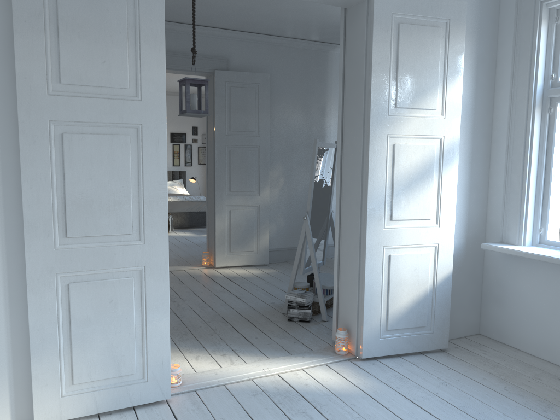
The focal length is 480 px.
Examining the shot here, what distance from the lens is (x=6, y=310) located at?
7.56 ft

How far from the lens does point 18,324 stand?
2334 mm

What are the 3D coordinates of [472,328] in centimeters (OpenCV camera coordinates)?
(148, 84, 373)

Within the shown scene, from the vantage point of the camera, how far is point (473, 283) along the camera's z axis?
3.67 meters

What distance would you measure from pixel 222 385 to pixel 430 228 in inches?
65.7

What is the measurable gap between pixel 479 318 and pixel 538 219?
2.97 feet

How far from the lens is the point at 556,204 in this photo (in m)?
3.24

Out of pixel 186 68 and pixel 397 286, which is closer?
pixel 397 286

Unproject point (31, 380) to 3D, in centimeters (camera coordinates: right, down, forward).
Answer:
(-119, 78, 232)

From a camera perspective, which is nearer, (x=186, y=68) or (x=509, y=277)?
(x=509, y=277)

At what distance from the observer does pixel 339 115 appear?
332 centimetres

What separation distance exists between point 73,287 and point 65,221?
32 centimetres

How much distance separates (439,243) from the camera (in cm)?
328

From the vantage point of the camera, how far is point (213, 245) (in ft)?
19.6

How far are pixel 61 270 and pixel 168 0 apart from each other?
128 inches

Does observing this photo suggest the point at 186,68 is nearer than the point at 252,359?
No

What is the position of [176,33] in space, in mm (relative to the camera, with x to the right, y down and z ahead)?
(-1159, -2083, 5451)

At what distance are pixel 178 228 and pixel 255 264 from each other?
361cm

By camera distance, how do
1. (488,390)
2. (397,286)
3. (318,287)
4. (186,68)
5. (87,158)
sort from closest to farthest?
1. (87,158)
2. (488,390)
3. (397,286)
4. (318,287)
5. (186,68)

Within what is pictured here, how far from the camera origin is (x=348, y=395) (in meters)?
2.74

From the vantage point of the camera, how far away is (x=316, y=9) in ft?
15.8

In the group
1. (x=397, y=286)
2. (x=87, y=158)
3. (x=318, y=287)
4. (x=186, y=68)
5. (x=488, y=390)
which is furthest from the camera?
(x=186, y=68)

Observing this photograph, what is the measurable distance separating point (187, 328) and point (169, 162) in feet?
25.8
